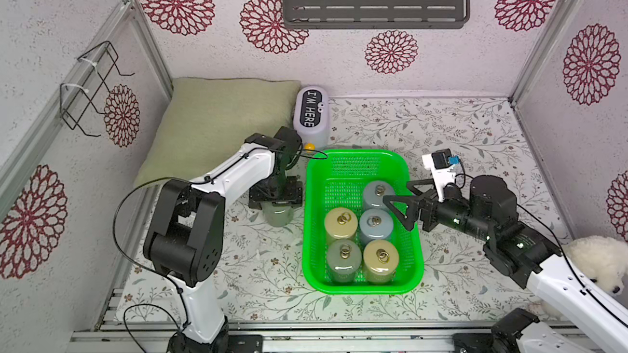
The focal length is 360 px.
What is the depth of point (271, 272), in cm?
87.1
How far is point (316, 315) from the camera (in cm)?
80.8
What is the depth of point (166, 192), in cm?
50.7
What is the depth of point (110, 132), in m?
0.926
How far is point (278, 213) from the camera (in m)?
0.878
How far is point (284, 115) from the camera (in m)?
1.062
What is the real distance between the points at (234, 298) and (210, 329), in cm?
20.6
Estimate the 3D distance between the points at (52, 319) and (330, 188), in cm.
67.2
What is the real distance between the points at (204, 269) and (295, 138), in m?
0.367
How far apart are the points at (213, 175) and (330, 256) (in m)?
0.375
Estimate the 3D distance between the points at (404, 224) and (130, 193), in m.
0.457
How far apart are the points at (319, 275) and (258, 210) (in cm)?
21.5
